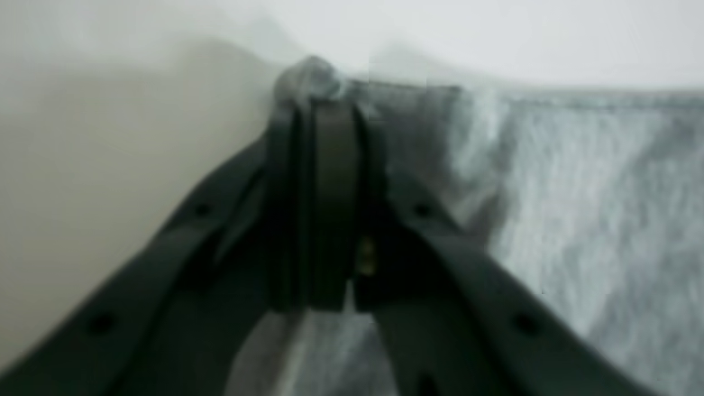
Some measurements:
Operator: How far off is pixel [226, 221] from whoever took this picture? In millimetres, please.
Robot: 82
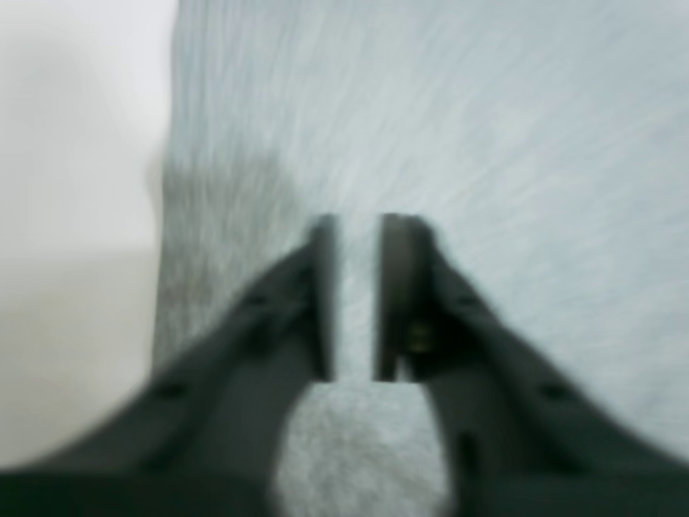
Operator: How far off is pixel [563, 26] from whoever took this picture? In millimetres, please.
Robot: 185
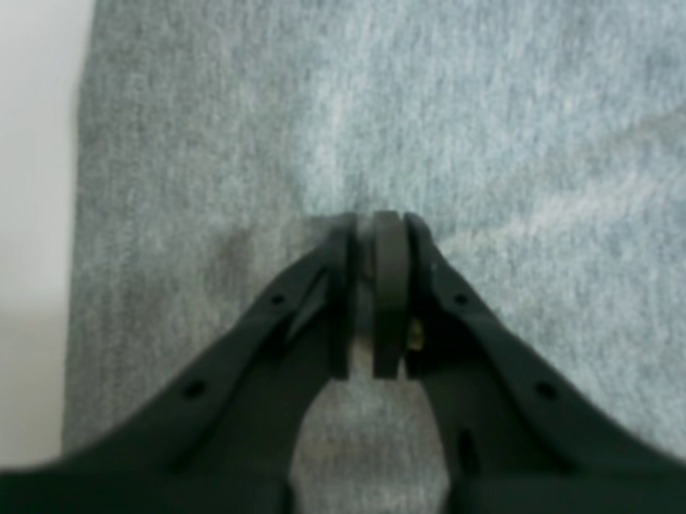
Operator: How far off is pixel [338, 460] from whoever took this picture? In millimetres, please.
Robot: 127
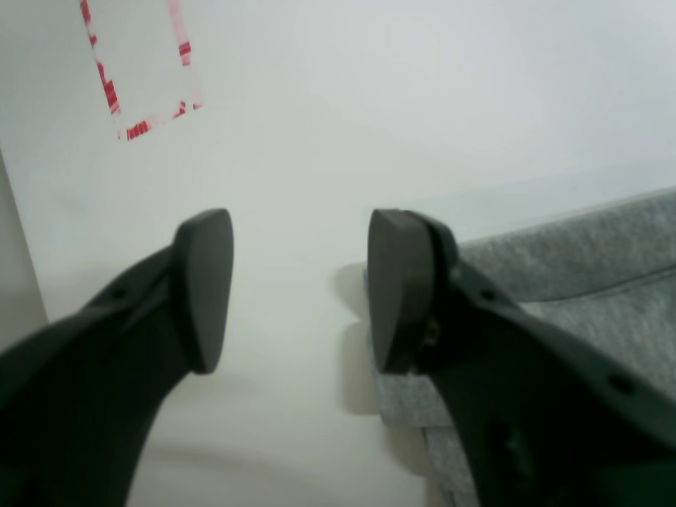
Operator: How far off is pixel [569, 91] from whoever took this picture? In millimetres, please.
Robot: 182
